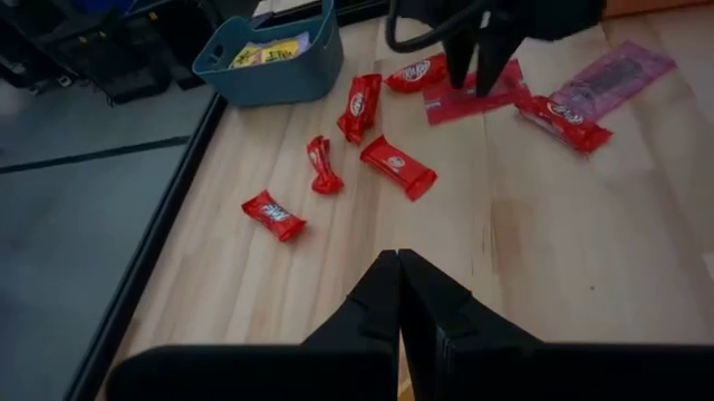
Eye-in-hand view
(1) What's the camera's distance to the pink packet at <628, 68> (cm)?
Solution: The depth is 36.5 cm.
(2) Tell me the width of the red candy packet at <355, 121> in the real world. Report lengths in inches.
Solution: Maybe 1.4 in.
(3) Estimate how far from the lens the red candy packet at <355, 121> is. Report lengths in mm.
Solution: Close to 429 mm.
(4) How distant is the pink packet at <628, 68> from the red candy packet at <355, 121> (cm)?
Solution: Around 29.0 cm, point to point.
